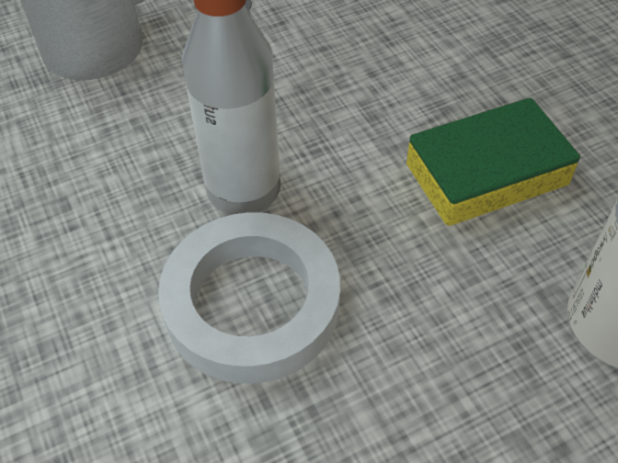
Input: For the log: distance between the surface at column 264, row 110 and the sponge at column 490, row 161?
Output: 16.7 centimeters
Input: Find the depth of the sponge at column 490, row 161.
Output: 54.1 centimeters
Input: Report the depth value at the surface at column 207, row 85.
Output: 45.7 centimeters
Input: Of the surface at column 594, row 310 and the surface at column 291, row 98, is the latter farther from the camera? True or false?
Output: true
Input: Camera-to-surface at column 264, row 110 range?
Output: 48.6 centimeters
Input: Give the depth of the surface at column 362, row 428 relative to the camera.
Output: 45.8 centimeters
